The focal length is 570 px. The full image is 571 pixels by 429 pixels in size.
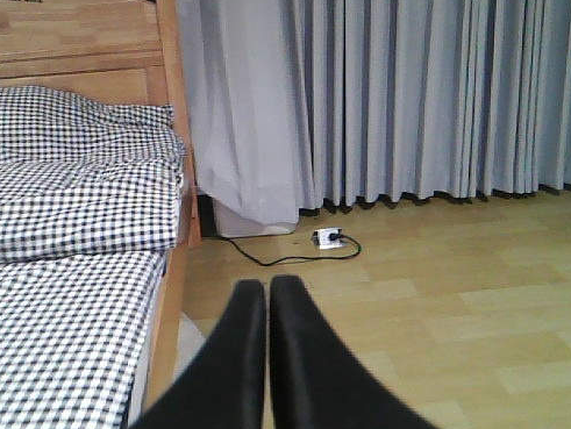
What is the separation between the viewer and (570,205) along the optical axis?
2.533 metres

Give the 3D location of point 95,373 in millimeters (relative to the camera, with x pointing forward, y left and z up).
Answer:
(868, 280, -235)

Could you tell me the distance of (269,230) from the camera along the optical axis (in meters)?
2.362

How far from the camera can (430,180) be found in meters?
2.559

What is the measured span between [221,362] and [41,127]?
190.5 cm

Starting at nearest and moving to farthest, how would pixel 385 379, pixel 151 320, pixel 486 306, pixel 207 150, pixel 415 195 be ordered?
pixel 151 320 < pixel 385 379 < pixel 486 306 < pixel 207 150 < pixel 415 195

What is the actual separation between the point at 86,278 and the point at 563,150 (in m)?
2.154

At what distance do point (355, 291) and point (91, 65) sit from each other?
120.1 cm

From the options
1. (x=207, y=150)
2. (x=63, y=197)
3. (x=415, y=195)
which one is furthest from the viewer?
(x=415, y=195)

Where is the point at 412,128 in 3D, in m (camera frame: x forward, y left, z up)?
(2.474, -0.542, 0.369)

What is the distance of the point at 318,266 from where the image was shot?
212.5cm

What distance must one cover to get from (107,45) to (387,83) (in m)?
1.128

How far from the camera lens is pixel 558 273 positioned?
2.015 m

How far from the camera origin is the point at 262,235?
93.22 inches

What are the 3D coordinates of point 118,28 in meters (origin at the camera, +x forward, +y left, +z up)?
(1.954, 0.580, 0.646)

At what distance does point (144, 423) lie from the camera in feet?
0.229

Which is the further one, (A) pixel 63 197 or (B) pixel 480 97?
(B) pixel 480 97

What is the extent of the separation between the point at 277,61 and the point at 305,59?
172mm

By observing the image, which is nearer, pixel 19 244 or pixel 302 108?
pixel 19 244

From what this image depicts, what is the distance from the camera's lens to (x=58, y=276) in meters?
1.137

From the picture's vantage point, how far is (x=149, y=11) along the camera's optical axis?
194.6 cm

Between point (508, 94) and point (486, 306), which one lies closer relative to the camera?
point (486, 306)

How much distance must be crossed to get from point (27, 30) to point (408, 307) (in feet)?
5.130
